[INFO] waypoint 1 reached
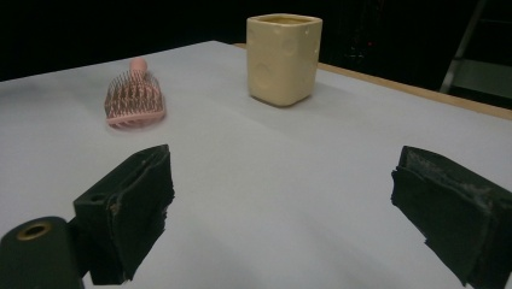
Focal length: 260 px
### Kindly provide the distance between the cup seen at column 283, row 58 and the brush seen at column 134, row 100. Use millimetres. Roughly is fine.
Estimated: 198 millimeters.

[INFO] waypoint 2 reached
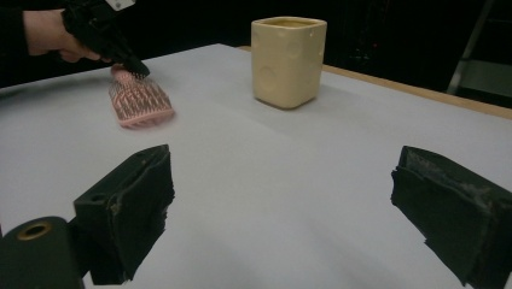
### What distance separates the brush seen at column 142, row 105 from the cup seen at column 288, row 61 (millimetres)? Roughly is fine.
Best guess: 194 millimeters.

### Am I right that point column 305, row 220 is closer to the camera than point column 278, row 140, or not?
yep

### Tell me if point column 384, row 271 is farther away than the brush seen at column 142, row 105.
nope

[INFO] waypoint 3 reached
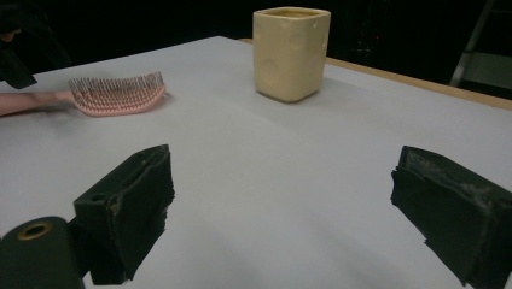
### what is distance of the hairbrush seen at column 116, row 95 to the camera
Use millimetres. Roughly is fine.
359 millimeters.

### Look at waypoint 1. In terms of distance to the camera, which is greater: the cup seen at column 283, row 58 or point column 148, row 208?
That's the cup seen at column 283, row 58.

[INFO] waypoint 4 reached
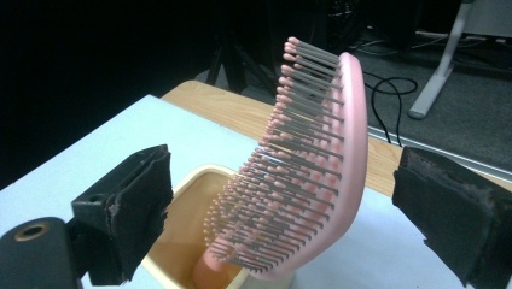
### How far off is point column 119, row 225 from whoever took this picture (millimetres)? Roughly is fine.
The camera is 61 millimeters from point column 119, row 225.

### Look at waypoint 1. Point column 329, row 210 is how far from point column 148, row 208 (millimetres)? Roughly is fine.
~169 millimeters

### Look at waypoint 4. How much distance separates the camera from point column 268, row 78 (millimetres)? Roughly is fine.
Roughly 1438 millimeters from the viewpoint.

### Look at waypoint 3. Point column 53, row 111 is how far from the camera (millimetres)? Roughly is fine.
Point column 53, row 111 sits about 360 millimeters away.

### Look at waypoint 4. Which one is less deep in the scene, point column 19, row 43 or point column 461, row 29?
Point column 19, row 43, I think.

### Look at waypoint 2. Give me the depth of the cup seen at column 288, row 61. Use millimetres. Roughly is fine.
The camera is 328 millimeters from the cup seen at column 288, row 61.

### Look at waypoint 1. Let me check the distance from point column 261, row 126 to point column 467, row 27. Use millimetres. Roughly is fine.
It comes to 1558 millimeters.

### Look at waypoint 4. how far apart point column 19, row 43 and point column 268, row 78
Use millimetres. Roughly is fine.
Roughly 1031 millimeters.

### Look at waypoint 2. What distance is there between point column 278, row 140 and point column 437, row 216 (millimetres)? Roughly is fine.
Straight line: 236 millimeters.

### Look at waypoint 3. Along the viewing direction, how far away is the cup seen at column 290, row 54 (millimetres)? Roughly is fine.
Roughly 319 millimeters.

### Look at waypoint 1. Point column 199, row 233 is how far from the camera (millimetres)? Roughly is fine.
Depth: 196 millimeters.

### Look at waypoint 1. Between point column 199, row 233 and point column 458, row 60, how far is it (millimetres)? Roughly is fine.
About 1715 millimeters.

